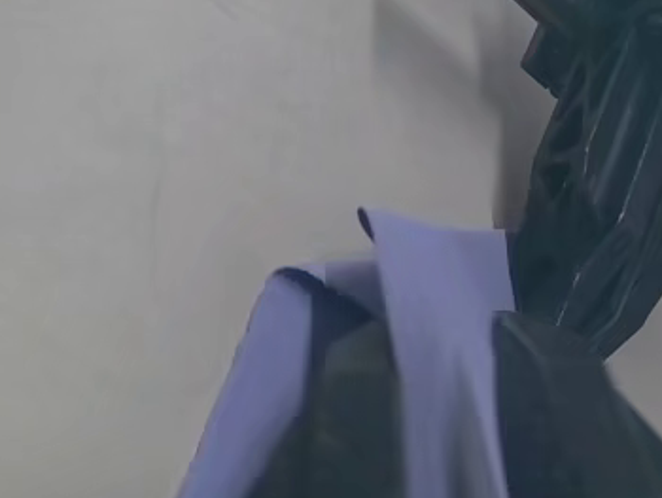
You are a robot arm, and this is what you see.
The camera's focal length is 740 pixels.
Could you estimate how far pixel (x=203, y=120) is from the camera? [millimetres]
124 millimetres

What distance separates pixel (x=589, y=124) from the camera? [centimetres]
14.1 centimetres

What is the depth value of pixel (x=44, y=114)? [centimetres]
10.6 centimetres

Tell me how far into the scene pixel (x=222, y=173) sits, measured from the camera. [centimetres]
12.0 centimetres

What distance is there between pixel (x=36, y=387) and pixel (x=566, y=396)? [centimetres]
5.8 centimetres

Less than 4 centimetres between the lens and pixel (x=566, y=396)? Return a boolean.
false

